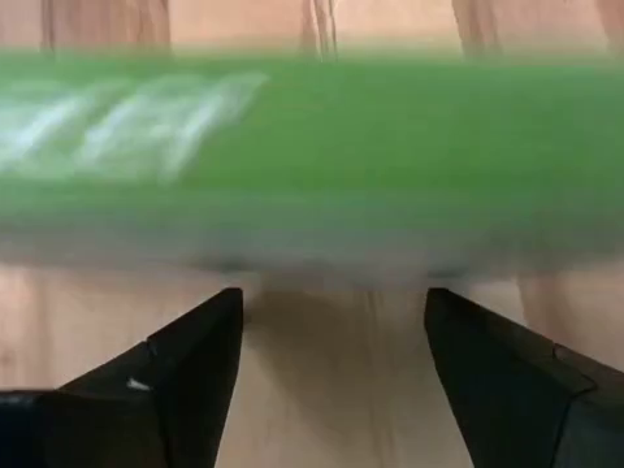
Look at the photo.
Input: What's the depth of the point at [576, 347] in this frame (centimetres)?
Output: 10.7
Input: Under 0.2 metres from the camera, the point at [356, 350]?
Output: yes
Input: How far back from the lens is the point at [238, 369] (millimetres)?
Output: 106
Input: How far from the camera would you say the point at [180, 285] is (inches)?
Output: 4.3
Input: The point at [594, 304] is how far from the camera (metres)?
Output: 0.108
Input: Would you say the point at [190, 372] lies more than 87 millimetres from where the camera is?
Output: no
